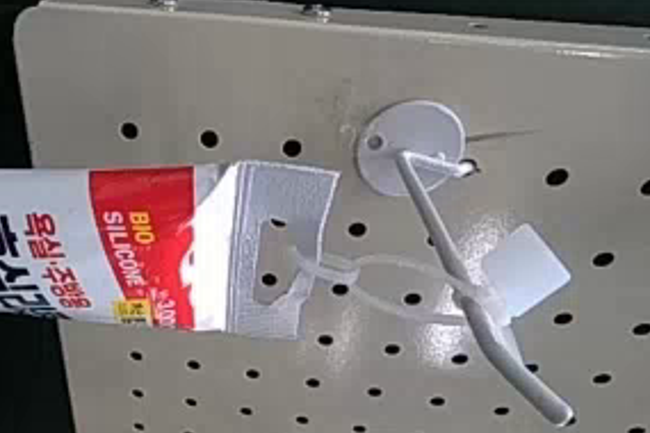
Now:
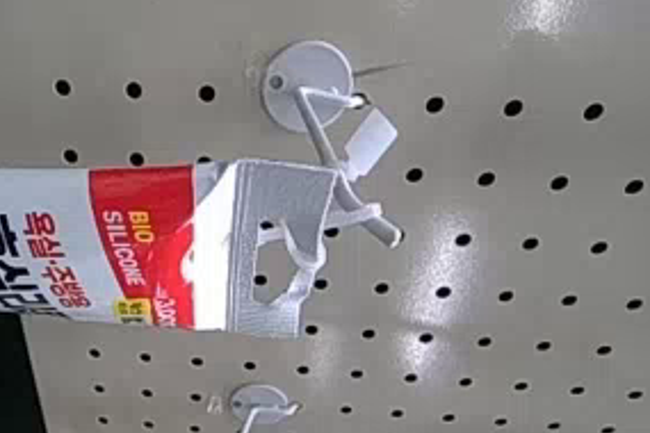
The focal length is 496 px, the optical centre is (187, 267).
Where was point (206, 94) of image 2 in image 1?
[291, 149]
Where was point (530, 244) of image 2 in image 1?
[642, 330]
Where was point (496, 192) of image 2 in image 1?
[610, 273]
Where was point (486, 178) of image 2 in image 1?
[604, 259]
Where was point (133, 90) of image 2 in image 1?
[208, 138]
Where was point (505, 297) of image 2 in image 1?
[600, 380]
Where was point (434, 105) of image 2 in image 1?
[556, 178]
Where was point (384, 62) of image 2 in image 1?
[504, 128]
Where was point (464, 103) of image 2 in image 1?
[591, 178]
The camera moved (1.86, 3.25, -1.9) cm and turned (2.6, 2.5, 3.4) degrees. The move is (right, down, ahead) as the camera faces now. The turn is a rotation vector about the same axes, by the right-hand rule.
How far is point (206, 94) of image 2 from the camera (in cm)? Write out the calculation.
Same point in image 1: (291, 149)
Lens distortion: small
Corrected for the turn = (291, 149) rotated by (-2.6, -2.5, -3.4) degrees = (261, 168)
Disparity in y = 168 - 94 = 74 px
Pixels from centre = 168 - 267 = -99 px
Depth = (focal length * move down - pixels from centre * move ahead) / disparity = (496 * 3.25 - (-99) * (-1.9)) / 74 = (1612 - 188.1) / 74 = 1423.9 / 74 = 19.2 cm
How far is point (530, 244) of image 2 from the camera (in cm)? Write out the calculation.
Same point in image 1: (642, 330)
Lens distortion: small
Corrected for the turn = (642, 330) rotated by (-2.6, -2.5, -3.4) degrees = (609, 324)
Disparity in y = 324 - 244 = 80 px
Pixels from centre = 324 - 267 = 57 px
Depth = (focal length * move down - pixels from centre * move ahead) / disparity = (496 * 3.25 - 57 * (-1.9)) / 80 = (1612 - (-108.3)) / 80 = 1720.3 / 80 = 21.5 cm
